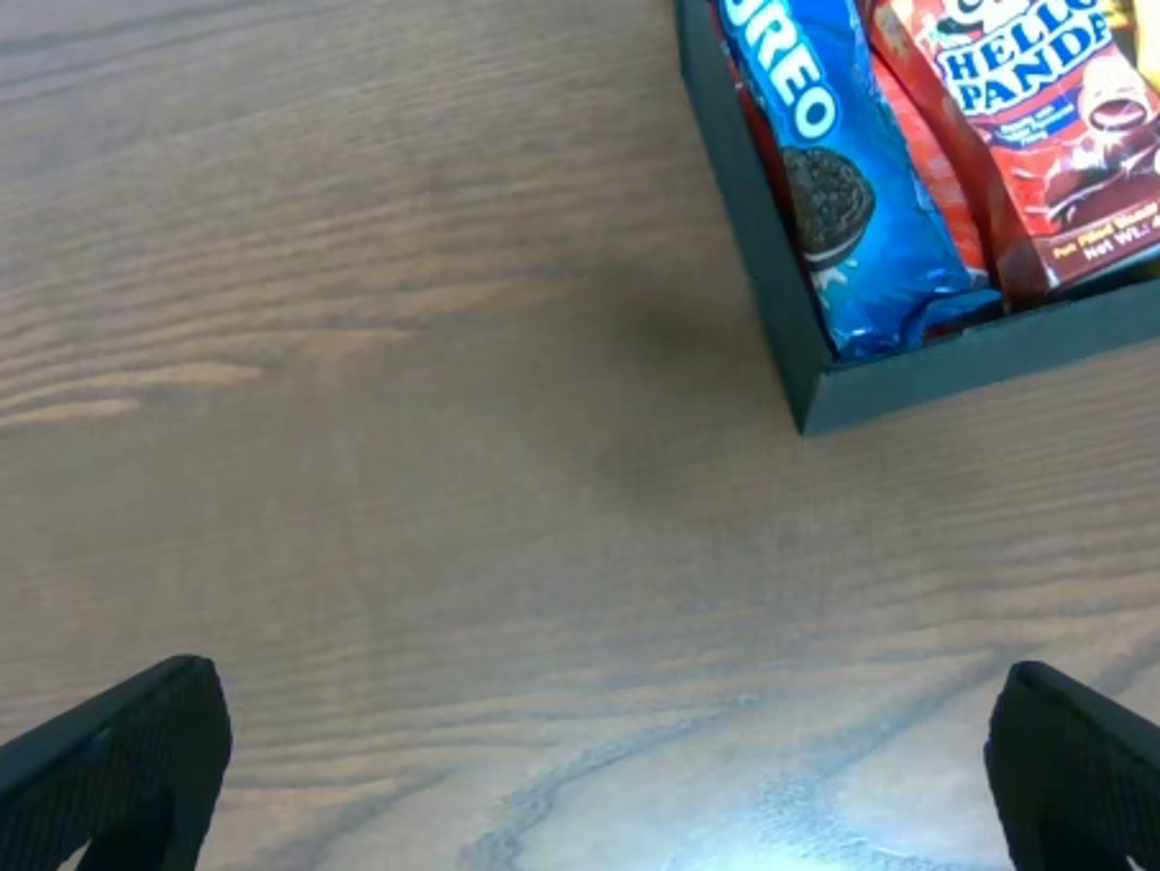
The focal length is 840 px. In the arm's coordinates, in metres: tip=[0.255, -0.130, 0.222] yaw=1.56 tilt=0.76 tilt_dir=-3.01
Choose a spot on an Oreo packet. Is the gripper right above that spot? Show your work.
Oreo packet: at (882, 257)
Where the gripper would land: (679, 674)
Offset right in the picture ≈ 0.067 m
Offset up in the picture ≈ 0.121 m
Picture right, in the arm's axes = (cos(yaw), sin(yaw)) = (cos(1.56), sin(1.56)) = (0.011, 1.000)
Picture up, in the arm's axes = (-sin(yaw), cos(yaw)) = (-1.000, 0.011)
Move = offset right × picture right + offset up × picture up = 0.067 × (0.011, 1.000) + 0.121 × (-1.000, 0.011) = (-0.120, 0.068) m
New position = tip + move = (0.255, -0.130) + (-0.120, 0.068) = (0.135, -0.062) m
Distance to move = √((-0.120)² + 0.068²) = 0.138 m
Lined up (within 0.02 m)? 0.138 ≥ 0.02, so no
